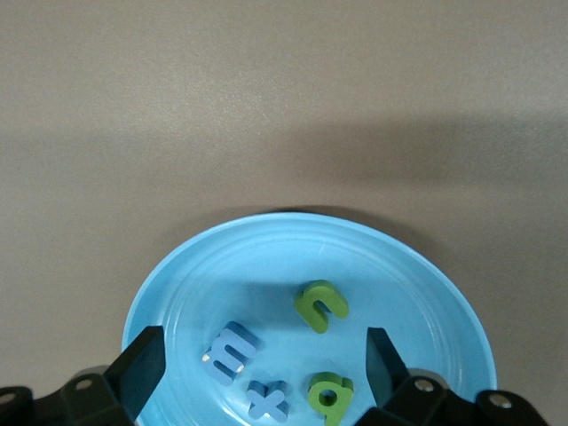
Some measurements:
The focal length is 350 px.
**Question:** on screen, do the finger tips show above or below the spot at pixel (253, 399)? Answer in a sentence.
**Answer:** The finger tips appear above the spot at pixel (253, 399) in the photo.

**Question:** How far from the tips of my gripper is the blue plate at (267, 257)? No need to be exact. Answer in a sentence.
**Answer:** From the end effector fingertips to the blue plate at (267, 257) it is 2 inches.

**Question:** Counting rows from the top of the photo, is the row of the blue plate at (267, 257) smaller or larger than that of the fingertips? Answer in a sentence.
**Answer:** The row number is smaller for the blue plate at (267, 257).

